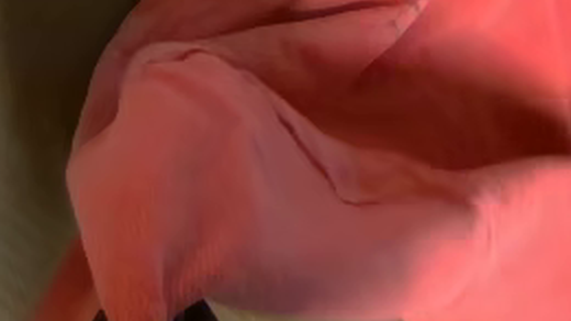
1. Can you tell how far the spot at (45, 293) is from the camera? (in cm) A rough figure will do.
29 cm
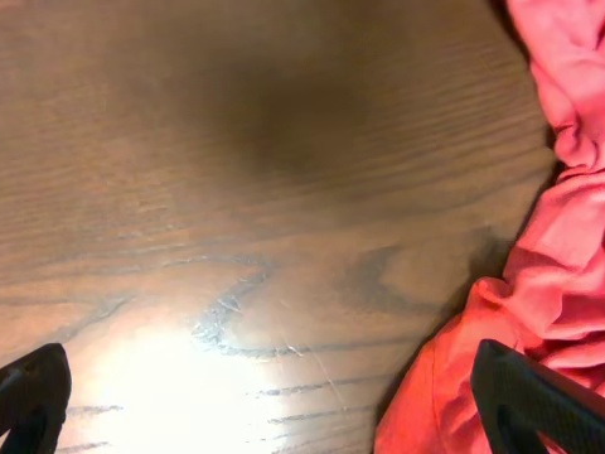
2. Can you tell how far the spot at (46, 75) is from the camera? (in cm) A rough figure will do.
22 cm
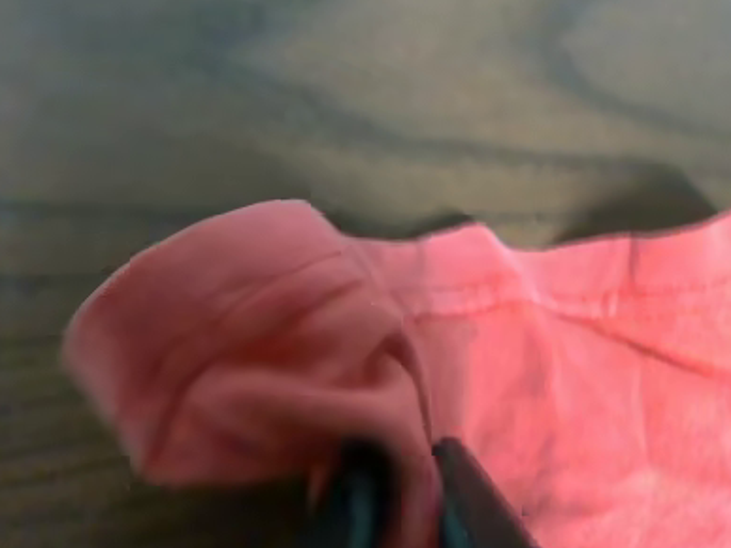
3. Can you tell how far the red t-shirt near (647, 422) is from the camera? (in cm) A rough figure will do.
14 cm
